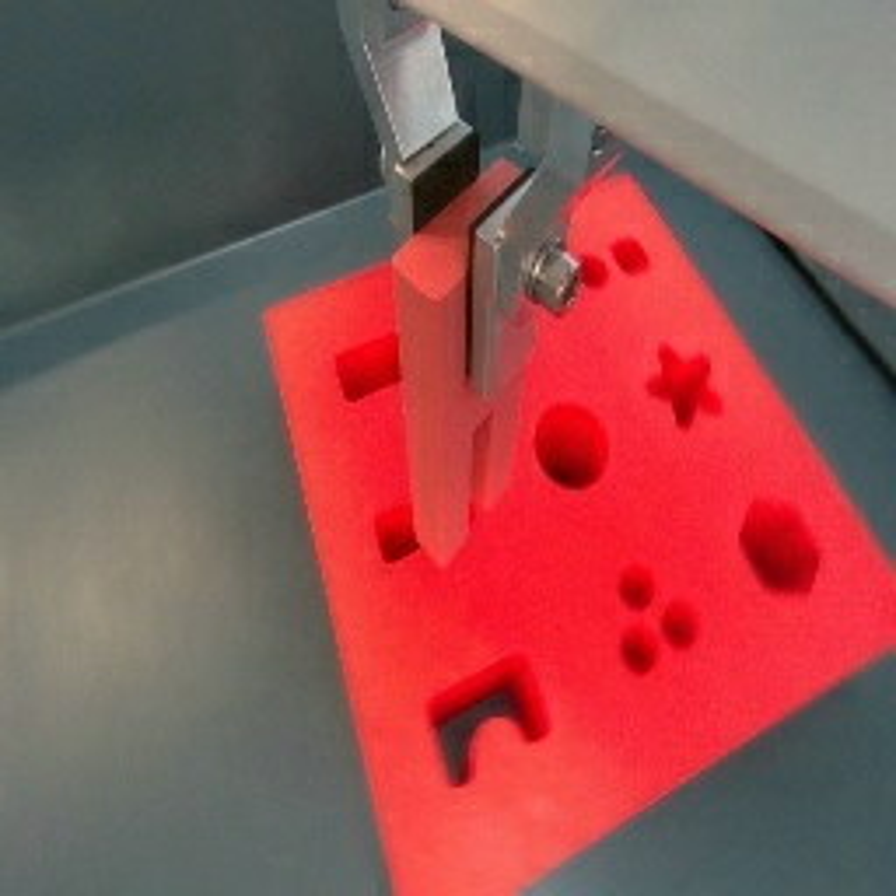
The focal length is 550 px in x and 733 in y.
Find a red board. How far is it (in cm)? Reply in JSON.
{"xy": [666, 572], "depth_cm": 23.4}
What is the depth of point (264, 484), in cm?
30.5
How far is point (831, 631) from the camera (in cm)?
22.4
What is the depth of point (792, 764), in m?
0.251
